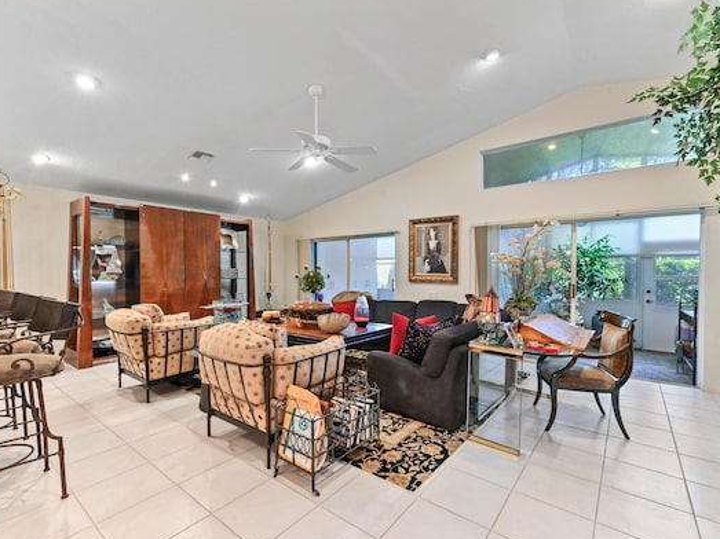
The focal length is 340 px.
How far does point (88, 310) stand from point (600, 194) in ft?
23.5

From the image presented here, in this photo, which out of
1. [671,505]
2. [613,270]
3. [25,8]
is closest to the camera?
[671,505]

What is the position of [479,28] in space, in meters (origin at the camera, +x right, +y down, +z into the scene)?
(1.09, -2.21, 3.14)

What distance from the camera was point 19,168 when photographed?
4.25 m

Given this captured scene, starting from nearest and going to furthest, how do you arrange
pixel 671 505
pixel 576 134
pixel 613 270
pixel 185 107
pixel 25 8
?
1. pixel 671 505
2. pixel 25 8
3. pixel 185 107
4. pixel 576 134
5. pixel 613 270

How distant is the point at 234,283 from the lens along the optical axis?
6772 millimetres

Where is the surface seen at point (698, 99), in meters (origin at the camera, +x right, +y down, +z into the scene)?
(1.28, -0.64, 1.30)

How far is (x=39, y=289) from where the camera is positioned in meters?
4.77

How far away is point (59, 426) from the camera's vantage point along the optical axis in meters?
2.86

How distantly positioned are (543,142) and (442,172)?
1.53 m

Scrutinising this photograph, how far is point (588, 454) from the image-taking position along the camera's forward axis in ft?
8.31

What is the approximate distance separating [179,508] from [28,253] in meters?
4.81

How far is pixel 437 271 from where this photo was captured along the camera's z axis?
5887mm

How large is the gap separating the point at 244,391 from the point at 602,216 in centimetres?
481

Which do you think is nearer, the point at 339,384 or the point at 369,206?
the point at 339,384

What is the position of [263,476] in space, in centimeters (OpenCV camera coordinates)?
(-65, 139, 221)

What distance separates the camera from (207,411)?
109 inches

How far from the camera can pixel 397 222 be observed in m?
6.40

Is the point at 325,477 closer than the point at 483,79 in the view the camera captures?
Yes

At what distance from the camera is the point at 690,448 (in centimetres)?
263

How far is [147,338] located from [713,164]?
4134 mm

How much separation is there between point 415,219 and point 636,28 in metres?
3.58
